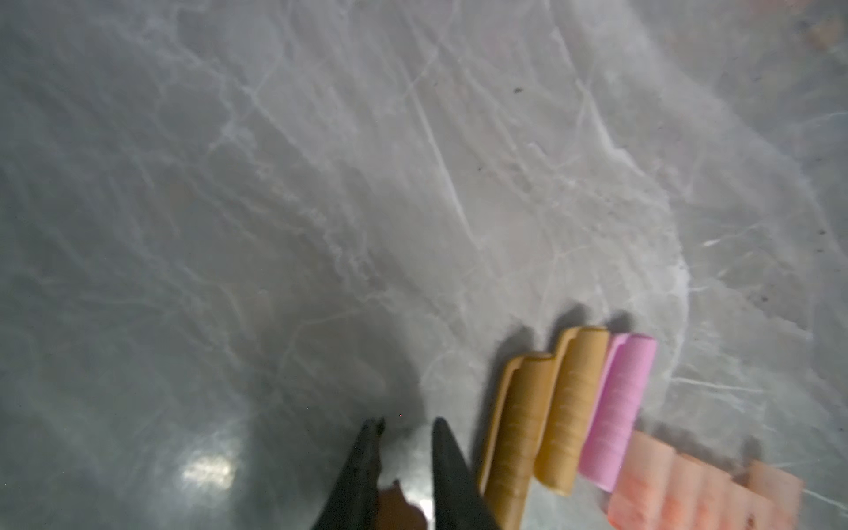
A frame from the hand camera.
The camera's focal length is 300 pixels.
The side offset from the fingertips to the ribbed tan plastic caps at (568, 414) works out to 2.2 inches to the right.
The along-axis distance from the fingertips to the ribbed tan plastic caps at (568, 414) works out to 0.4 inches.
